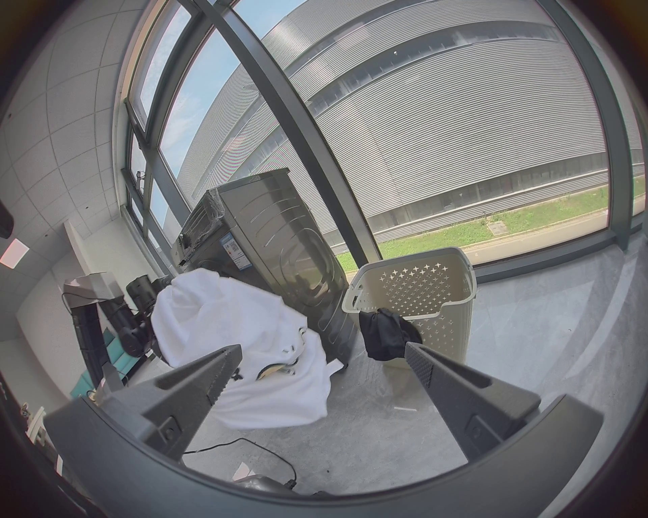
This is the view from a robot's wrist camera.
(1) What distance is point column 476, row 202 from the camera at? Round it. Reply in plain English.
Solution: The distance between the camera and point column 476, row 202 comes out to 61 cm.
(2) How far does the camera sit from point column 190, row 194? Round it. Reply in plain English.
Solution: Point column 190, row 194 sits 134 cm from the camera.
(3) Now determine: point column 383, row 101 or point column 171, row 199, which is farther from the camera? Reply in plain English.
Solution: Between point column 383, row 101 and point column 171, row 199, the greater distance from the camera belongs to point column 171, row 199.
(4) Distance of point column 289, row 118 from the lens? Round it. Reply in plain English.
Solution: Point column 289, row 118 has a depth from the camera of 57 cm.
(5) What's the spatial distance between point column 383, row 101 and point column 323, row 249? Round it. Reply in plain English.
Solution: The distance from point column 383, row 101 to point column 323, row 249 is 69 cm.
